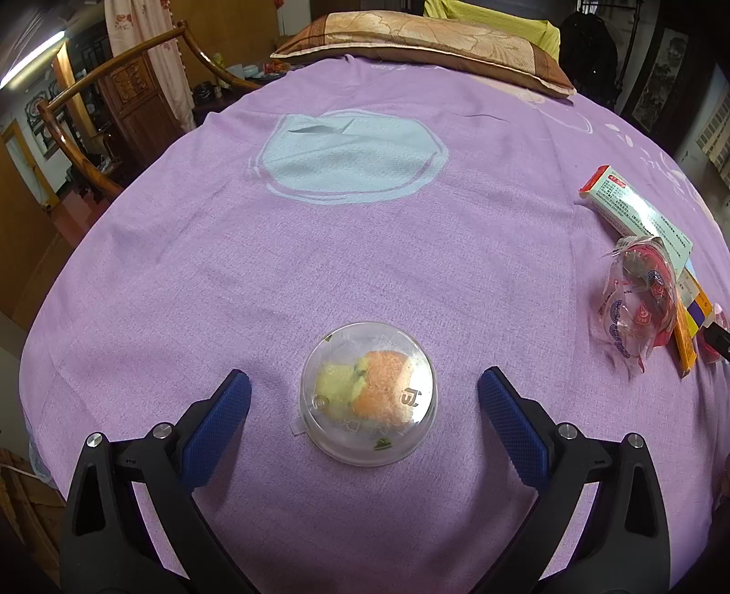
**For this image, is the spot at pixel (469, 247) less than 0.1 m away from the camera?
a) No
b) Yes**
a

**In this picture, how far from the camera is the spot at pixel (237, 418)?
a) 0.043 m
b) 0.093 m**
b

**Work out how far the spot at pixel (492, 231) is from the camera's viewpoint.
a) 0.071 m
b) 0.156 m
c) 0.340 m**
b

